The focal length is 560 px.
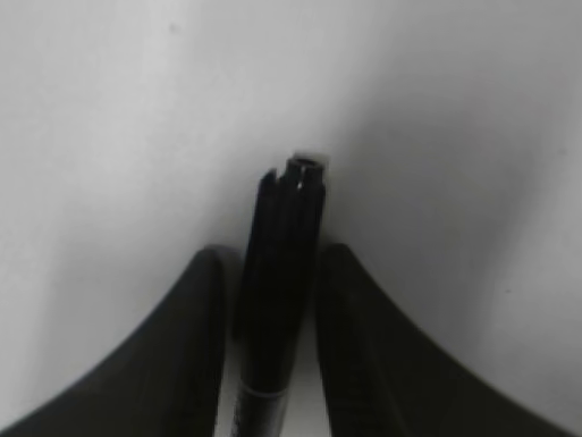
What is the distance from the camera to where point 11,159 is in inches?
4.39

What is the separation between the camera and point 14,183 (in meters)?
0.113

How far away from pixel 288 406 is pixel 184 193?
5.4cm

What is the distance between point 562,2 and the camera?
100 millimetres

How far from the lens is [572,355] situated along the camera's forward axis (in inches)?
4.83

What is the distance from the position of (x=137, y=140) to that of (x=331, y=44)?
4.2 centimetres

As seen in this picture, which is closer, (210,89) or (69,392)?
(69,392)

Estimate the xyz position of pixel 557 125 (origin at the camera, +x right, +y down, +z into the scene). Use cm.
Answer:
(5.1, -1.8, 10.7)

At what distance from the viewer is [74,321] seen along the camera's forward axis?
0.403 ft

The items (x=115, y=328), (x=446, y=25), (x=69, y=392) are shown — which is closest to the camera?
(x=69, y=392)

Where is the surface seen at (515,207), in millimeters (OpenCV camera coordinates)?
(45, -2, 112)

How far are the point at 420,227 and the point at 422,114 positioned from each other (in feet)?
0.076

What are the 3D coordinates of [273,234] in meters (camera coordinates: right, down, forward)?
(-0.003, 0.003, 0.109)

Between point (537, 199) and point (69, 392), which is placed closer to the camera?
point (69, 392)

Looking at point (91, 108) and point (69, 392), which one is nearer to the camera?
point (69, 392)

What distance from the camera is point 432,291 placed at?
0.390ft

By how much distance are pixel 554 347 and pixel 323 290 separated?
5.3 cm

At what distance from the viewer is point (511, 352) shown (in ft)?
0.403

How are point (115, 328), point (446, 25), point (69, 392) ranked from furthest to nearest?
point (115, 328) > point (446, 25) > point (69, 392)

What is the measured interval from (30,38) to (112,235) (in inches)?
1.65

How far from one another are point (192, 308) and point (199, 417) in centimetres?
1.7

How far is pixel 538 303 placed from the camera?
119 millimetres

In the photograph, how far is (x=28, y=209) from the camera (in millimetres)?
115
